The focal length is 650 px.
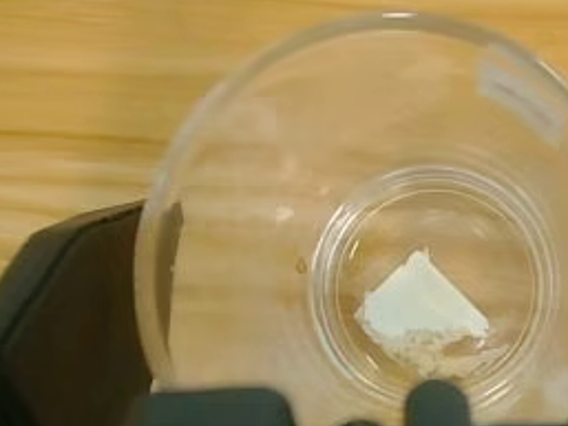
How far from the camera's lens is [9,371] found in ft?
0.26

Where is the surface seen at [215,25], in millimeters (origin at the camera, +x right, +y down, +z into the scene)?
(-19, -54, 203)

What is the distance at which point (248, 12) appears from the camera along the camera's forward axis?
20.0cm

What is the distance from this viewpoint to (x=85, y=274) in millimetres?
98

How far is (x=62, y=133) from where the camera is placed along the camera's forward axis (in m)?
0.21

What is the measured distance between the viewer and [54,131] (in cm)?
21.3

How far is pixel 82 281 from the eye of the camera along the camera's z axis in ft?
0.32

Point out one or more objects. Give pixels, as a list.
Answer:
- tumbler (385,215)

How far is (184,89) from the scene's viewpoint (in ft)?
0.66

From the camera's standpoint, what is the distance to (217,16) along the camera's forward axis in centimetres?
20.3
